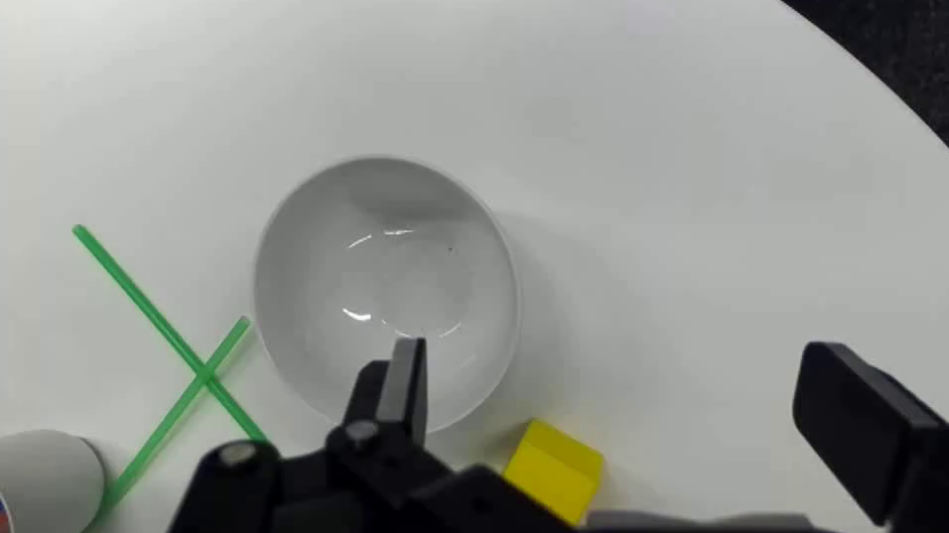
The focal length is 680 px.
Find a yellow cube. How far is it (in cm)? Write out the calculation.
Pixel: (552, 470)
Opposite edges: (516, 449), (594, 493)
Span in pixels = sqrt((594 - 516)**2 + (493 - 449)**2) = 90 px
Actual span ~ 5.0 cm
Depth = focal length * actual span / span in pixels = 680 * 5.0 / 90 = 37.8 cm
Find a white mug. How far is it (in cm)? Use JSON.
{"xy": [36, 470], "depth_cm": 44.3}
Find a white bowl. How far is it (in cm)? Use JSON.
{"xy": [385, 267], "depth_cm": 43.7}
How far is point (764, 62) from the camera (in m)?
0.386
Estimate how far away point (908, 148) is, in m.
0.375
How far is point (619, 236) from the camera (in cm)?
41.3
